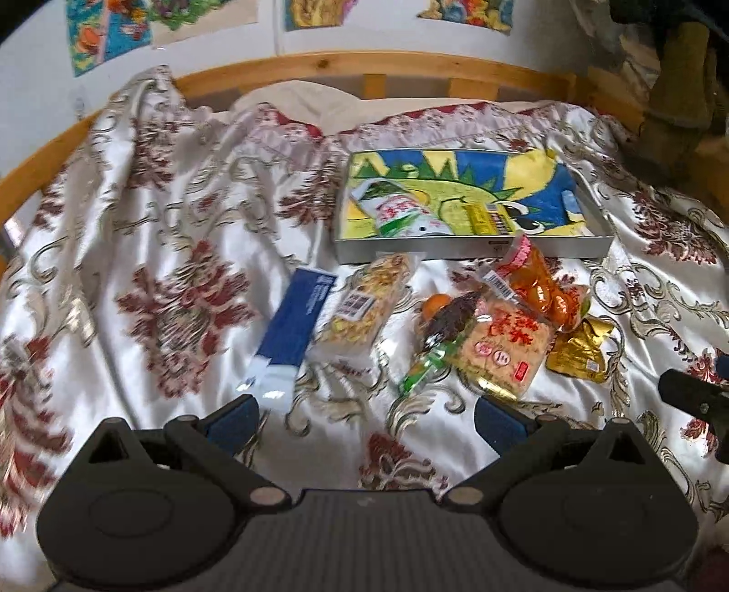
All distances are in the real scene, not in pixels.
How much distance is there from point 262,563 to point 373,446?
20.6 cm

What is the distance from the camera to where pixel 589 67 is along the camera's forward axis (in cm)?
55.1

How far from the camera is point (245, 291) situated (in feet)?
0.977

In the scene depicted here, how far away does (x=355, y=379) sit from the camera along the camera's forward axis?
10.70 inches

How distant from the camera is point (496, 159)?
508mm

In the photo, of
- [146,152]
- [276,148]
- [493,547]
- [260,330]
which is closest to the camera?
[493,547]

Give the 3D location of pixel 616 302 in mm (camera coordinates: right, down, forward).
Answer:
(294, -16, 319)

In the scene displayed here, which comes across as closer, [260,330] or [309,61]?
[260,330]

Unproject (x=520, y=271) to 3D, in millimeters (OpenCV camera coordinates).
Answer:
(156, -46, 318)

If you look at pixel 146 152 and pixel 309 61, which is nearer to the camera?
pixel 146 152

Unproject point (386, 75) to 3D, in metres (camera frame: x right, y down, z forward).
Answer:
(0.040, -0.509, 0.581)

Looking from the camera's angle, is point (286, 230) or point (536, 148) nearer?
point (286, 230)

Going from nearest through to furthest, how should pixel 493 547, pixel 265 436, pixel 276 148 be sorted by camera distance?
pixel 493 547, pixel 265 436, pixel 276 148

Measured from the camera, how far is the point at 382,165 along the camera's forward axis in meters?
0.523

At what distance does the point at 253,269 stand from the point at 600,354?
0.364 metres

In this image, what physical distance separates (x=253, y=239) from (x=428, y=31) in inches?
25.27

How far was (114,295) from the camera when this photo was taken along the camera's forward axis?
265 mm

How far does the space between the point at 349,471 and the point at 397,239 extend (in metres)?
0.242

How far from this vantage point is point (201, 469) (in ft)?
0.218

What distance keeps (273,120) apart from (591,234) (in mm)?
543

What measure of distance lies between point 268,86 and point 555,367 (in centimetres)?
69.0

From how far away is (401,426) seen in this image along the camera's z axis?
259 millimetres

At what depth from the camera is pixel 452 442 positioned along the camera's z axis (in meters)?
0.244
